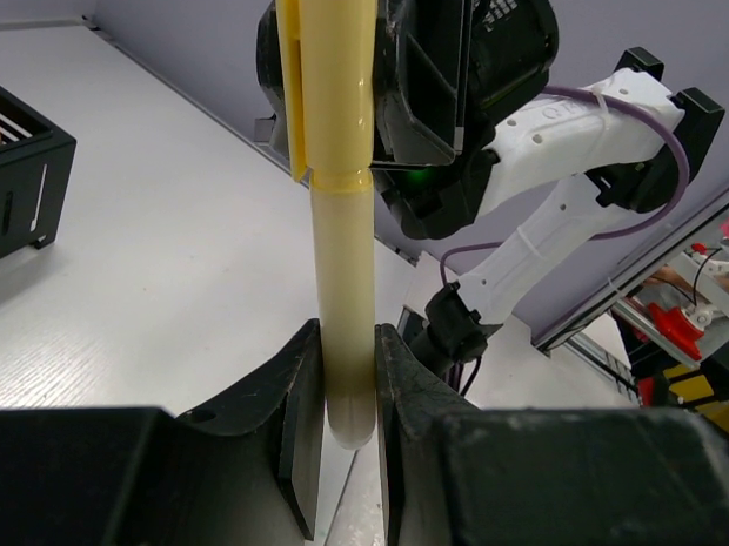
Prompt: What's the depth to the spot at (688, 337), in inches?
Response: That's 52.5 inches.

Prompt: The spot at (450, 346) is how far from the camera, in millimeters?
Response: Somewhere near 564 millimeters.

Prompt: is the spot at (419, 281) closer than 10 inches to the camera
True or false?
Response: false

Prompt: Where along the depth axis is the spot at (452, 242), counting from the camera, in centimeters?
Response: I'd say 86.1 centimeters.

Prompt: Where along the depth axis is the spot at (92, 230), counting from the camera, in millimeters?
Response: The depth is 502 millimeters.

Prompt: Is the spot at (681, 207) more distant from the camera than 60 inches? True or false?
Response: false

